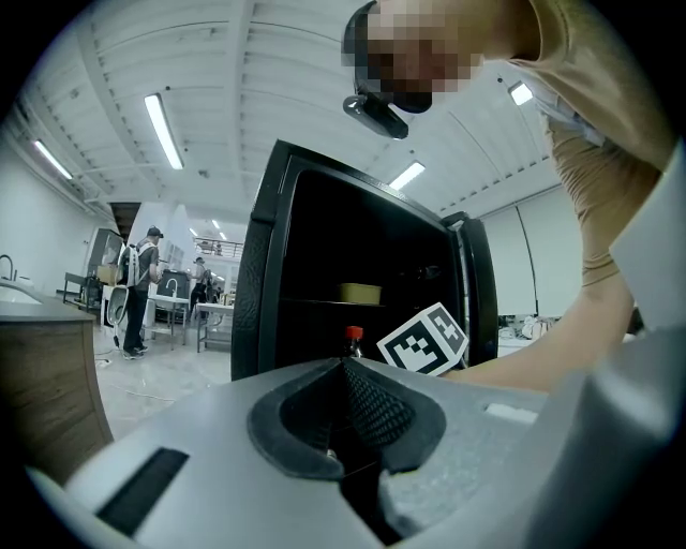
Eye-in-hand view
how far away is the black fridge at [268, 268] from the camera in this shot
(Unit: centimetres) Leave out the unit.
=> 13.7
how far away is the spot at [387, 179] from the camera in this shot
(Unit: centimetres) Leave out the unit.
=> 234.3
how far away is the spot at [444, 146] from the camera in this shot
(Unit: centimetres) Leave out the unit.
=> 160.4
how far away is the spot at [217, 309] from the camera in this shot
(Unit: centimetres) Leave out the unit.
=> 211.7
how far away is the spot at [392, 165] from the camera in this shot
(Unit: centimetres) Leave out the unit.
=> 204.6
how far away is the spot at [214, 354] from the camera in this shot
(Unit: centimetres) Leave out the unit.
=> 201.1
